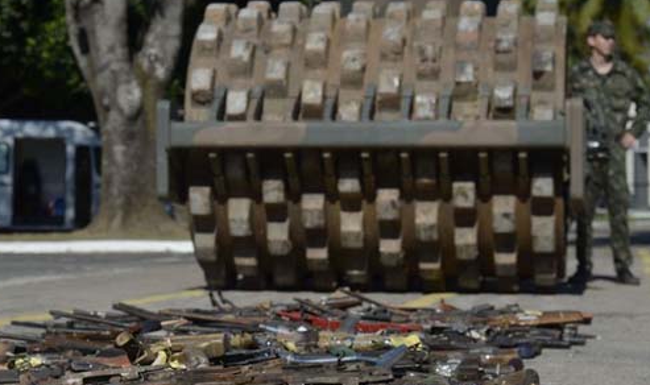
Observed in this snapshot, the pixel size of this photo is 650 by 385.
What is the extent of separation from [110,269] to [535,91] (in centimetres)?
838

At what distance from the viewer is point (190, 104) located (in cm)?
1139

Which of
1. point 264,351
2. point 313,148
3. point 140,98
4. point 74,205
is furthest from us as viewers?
point 74,205

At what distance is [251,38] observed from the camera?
11504mm

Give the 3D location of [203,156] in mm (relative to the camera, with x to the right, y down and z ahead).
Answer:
(-798, -239, 11382)

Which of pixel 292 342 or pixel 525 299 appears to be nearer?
pixel 292 342

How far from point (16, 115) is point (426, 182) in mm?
42359

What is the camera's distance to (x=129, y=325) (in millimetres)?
8405

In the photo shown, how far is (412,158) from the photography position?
10968mm

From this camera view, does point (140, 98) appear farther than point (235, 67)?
Yes

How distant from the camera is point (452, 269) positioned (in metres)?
11.5

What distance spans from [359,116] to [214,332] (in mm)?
3365

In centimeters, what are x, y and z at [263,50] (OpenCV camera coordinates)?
(-41, -94, 1149)

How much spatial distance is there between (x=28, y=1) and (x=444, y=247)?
104ft

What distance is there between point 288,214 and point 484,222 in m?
1.31

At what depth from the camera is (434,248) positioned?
11357 millimetres

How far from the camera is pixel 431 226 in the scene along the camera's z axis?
1119 cm

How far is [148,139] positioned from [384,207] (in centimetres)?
1716

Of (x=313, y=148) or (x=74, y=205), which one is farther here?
(x=74, y=205)

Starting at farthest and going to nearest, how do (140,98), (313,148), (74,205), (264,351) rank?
(74,205) → (140,98) → (313,148) → (264,351)

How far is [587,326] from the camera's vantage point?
9852 mm

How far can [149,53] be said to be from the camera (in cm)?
2806

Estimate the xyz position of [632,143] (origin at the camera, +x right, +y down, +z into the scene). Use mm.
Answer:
(2391, -385, 13533)
